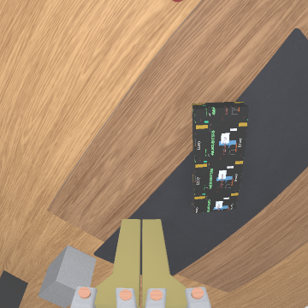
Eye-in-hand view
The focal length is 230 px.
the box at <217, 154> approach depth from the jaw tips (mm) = 244
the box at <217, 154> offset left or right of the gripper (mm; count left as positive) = -126
